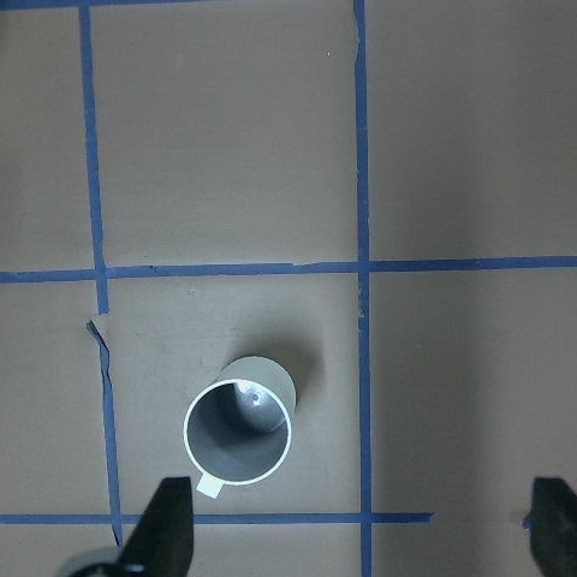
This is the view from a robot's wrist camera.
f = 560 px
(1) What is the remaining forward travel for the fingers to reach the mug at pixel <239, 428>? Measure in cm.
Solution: 34.7cm.
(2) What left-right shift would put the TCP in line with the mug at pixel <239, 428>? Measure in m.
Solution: Left: 0.082m.
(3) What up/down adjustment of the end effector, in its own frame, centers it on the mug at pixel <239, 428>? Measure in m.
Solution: Down: 0.108m.
